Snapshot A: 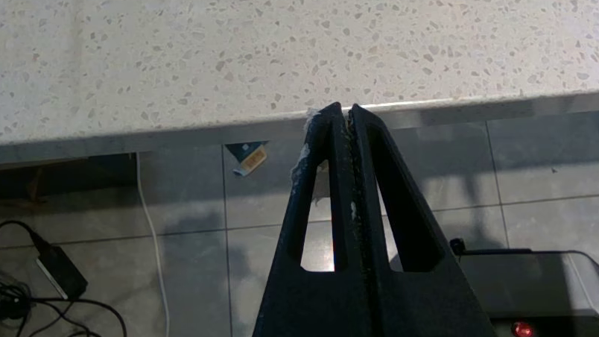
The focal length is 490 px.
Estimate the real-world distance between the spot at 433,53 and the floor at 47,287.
1072mm
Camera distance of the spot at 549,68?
241mm
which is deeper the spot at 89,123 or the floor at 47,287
the floor at 47,287
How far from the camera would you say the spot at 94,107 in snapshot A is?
240mm
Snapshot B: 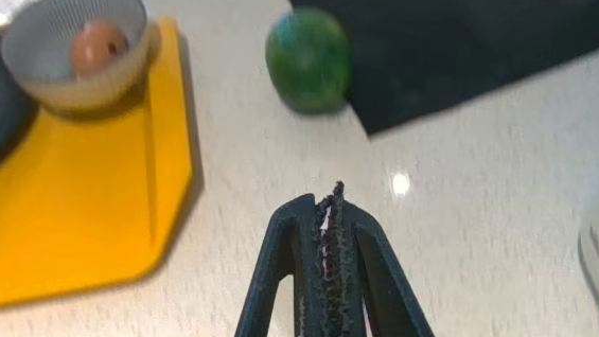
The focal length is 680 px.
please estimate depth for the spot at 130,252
468mm
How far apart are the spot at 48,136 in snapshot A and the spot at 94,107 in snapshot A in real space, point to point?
26mm
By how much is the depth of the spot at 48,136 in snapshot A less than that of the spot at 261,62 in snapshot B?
326mm
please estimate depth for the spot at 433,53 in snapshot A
243mm
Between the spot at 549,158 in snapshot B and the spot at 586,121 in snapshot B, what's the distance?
43mm
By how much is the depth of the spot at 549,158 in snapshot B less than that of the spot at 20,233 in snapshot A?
606mm
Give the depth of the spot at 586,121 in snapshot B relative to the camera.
497mm
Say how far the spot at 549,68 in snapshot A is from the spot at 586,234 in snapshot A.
965mm
